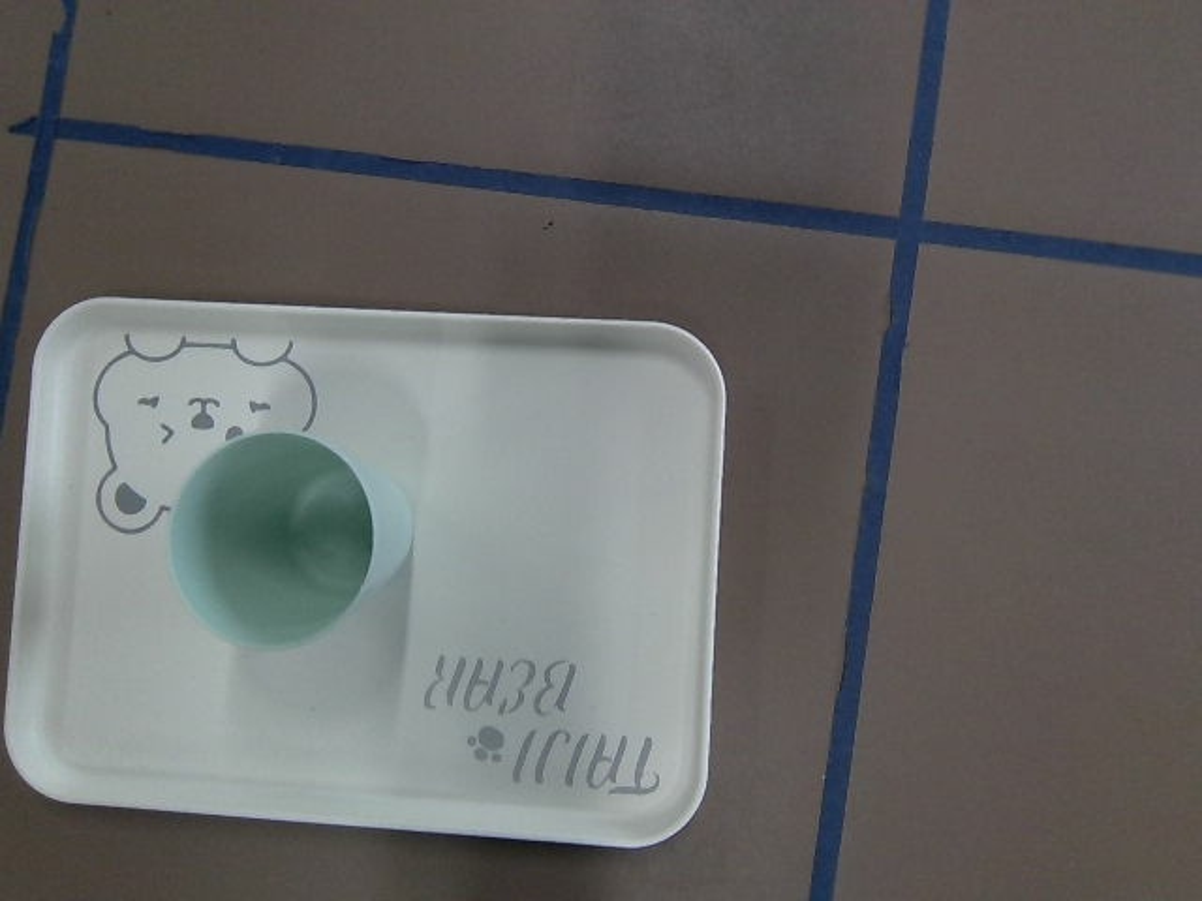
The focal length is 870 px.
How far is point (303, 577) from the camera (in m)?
0.382
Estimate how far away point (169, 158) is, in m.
0.403
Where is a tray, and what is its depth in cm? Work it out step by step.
Pixel: (519, 693)
Edges: (19, 543), (714, 589)
Size in the image = sqrt((714 - 19)**2 + (589 - 543)**2) = 697 px
True size ~ 31.1 cm
Distance from the camera = focal length * true size / size in the image = 870 * 31.1 / 697 = 38.8 cm
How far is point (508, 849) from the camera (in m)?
0.380
